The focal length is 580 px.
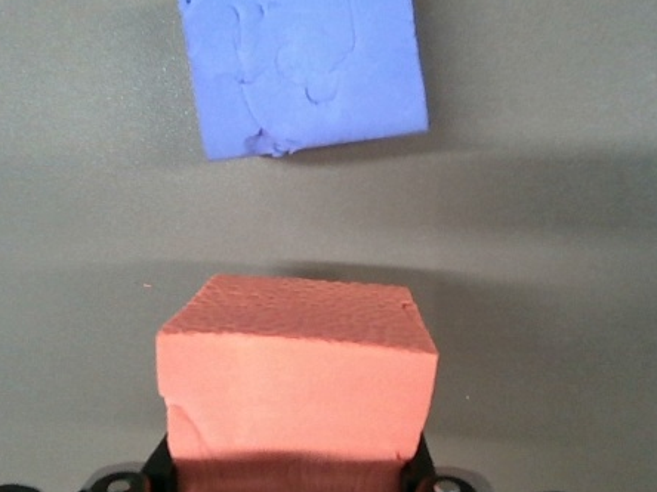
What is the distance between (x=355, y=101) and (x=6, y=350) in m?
0.187

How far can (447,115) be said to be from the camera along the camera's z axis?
0.206 m

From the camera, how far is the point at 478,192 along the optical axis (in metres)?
0.210

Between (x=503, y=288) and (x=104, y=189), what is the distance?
158mm

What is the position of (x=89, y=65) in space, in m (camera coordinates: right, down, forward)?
(-0.090, -0.068, 0.215)

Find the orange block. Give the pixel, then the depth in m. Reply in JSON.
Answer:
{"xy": [296, 392], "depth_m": 0.126}

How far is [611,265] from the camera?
0.688 feet

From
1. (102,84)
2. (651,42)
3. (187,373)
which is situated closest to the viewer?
(187,373)

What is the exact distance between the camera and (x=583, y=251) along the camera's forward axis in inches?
8.26

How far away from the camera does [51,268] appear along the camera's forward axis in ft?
0.760

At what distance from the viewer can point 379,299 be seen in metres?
0.169

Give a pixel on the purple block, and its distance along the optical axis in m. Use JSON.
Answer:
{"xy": [301, 27], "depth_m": 0.149}

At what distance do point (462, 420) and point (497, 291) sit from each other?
0.054 metres

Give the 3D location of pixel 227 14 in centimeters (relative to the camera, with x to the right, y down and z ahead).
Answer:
(-2.6, -6.1, 14.9)

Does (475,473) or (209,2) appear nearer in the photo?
(209,2)

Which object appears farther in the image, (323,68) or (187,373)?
(323,68)

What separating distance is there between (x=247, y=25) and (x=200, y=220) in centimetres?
9.1

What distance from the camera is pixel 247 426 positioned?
0.417 feet

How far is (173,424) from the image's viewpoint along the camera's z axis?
127 millimetres
